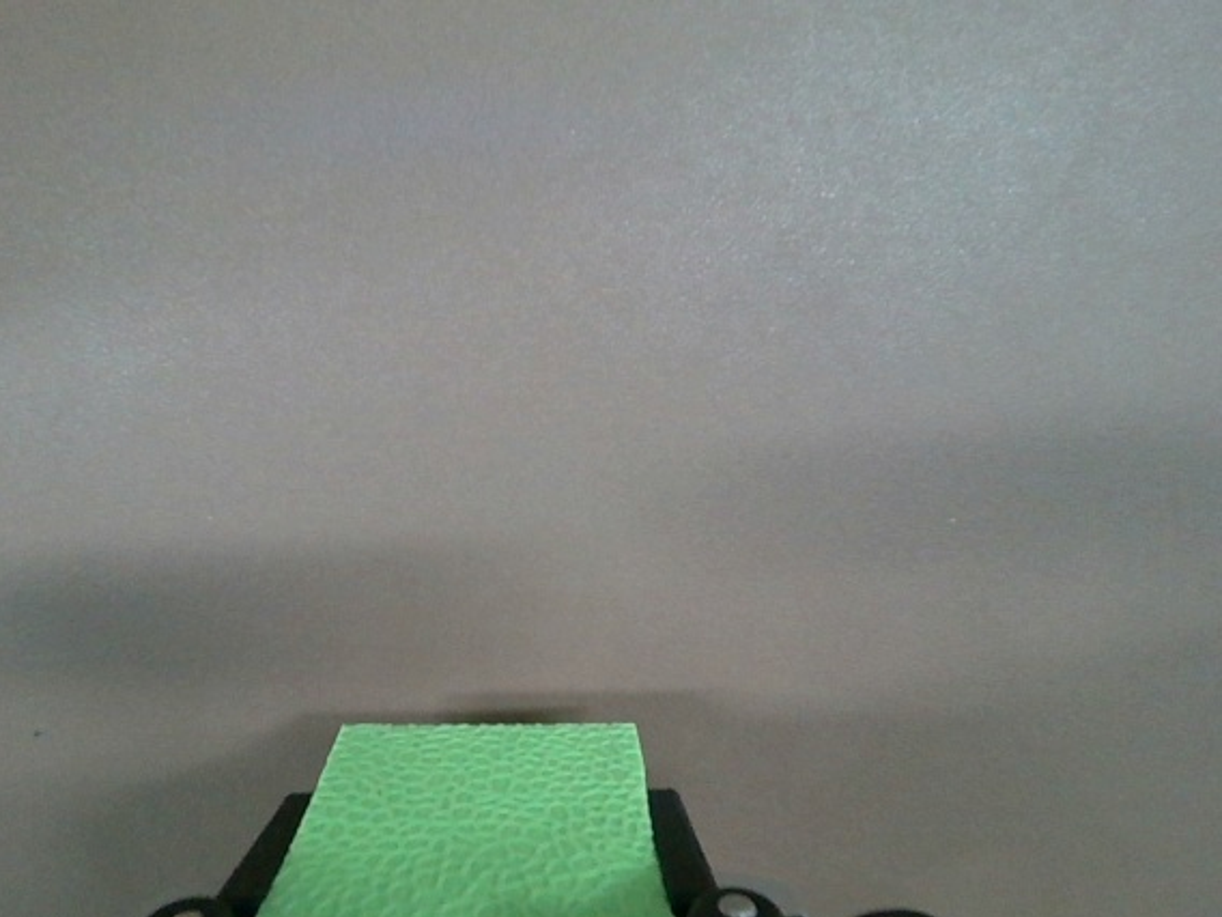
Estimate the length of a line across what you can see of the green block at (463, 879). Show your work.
Actual size ~ 5.8 cm
Opposite edges: (276, 879), (659, 879)
Size in the image = 659 - 276 = 383 px
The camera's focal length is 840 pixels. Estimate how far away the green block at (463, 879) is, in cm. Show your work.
Depth = focal length * actual size / size in the image = 840 * 5.8 / 383 = 12.7 cm
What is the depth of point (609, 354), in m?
0.19
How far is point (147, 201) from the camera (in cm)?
18.3
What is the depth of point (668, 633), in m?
0.20
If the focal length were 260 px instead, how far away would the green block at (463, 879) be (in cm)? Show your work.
Depth = focal length * actual size / size in the image = 260 * 5.8 / 383 = 3.9 cm
